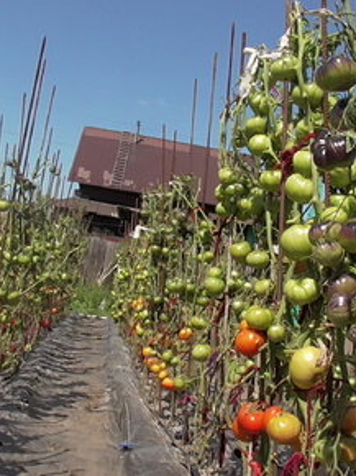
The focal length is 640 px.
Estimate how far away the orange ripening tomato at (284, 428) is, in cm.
166.7
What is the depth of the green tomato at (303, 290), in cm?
161.5
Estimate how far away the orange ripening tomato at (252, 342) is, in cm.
193.5
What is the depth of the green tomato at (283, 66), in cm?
193.8
